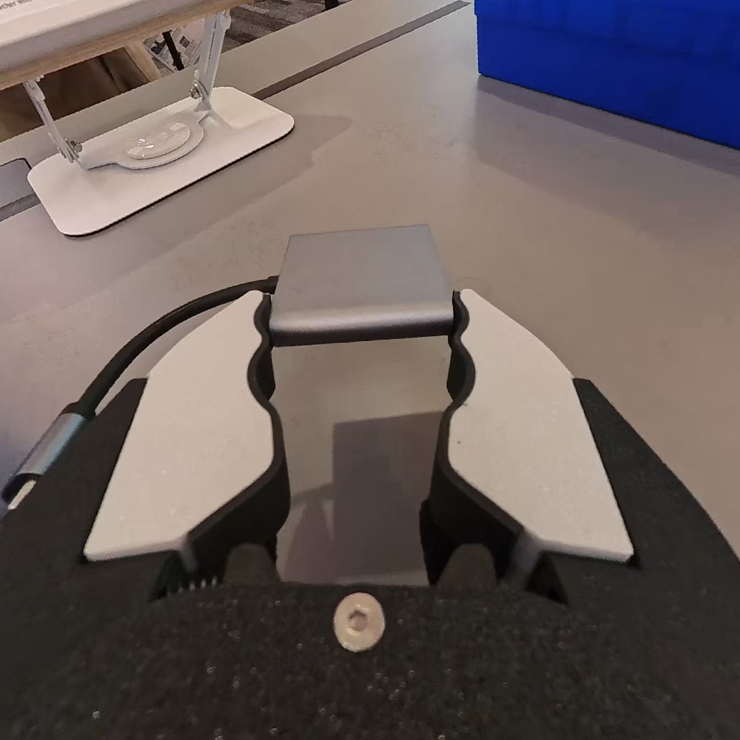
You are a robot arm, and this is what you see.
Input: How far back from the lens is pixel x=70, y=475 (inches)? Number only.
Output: 2.8
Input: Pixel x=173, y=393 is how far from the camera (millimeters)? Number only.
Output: 87
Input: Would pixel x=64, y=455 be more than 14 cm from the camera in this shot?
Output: No
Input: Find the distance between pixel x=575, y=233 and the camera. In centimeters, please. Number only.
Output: 26.0
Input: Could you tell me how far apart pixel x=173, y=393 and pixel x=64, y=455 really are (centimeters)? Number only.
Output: 2.0
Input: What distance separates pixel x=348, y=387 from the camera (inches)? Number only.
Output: 8.6
